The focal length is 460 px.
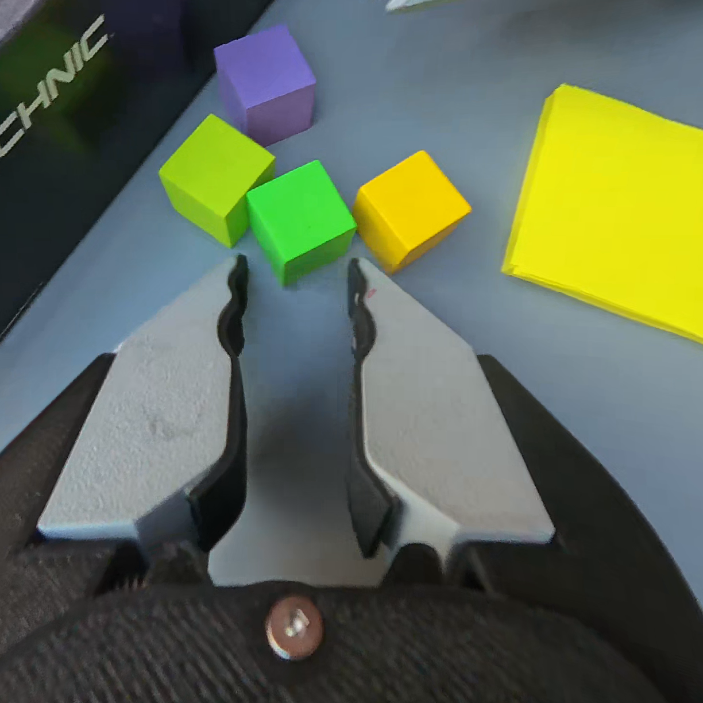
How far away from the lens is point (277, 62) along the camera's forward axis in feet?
0.456

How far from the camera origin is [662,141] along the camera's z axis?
0.178m

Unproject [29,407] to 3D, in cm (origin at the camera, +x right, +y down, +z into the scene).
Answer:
(-10.0, 1.6, 13.4)

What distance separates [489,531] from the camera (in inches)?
2.70

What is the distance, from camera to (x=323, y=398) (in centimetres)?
15.2

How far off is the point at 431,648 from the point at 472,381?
0.158ft

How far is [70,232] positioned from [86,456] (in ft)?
0.320

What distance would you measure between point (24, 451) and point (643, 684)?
8.5 centimetres

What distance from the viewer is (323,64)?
17.0 cm

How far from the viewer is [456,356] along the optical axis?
0.097 meters

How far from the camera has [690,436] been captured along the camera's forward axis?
17.2 centimetres

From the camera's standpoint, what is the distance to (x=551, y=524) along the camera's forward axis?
70 mm

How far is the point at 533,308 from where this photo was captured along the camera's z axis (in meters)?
0.170

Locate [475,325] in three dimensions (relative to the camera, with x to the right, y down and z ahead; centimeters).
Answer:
(4.1, -1.1, 16.5)

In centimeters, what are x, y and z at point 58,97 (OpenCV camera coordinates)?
(-7.3, -6.3, 10.0)

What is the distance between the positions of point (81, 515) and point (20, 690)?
0.070ft
